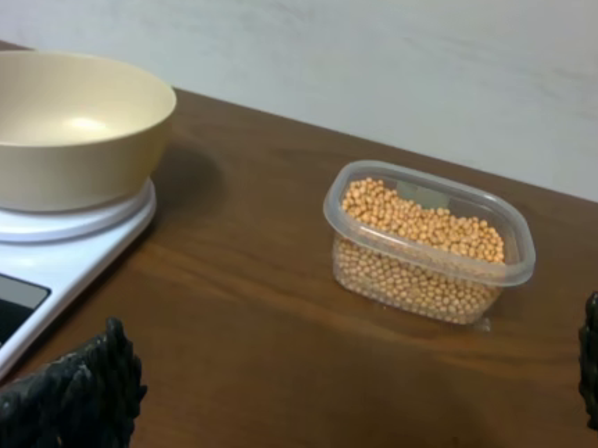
1. To bring the bowl seen at column 36, row 124 to the middle of the view, should the viewport pan right or left?
left
2. Relative to the small white rectangular kitchen scale seen at column 3, row 265, is the camera's pointing error a leftward one?
no
